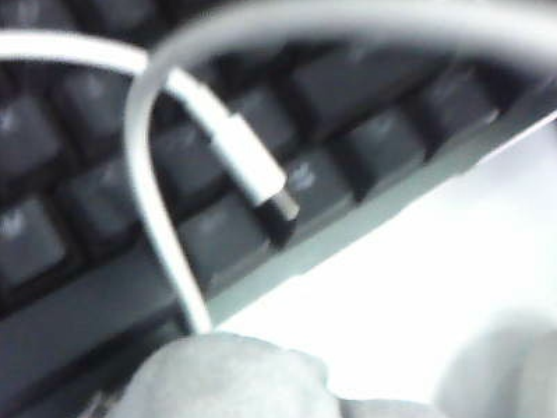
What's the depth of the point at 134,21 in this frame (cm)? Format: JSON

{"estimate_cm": 13.9}

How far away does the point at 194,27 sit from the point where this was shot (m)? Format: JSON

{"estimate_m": 0.143}

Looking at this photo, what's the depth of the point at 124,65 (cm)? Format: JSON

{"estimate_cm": 13.5}

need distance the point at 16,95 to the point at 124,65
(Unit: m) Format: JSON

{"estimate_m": 0.023}

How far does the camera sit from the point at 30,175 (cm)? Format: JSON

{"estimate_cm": 12.7}

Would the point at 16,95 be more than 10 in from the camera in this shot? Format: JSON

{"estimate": false}

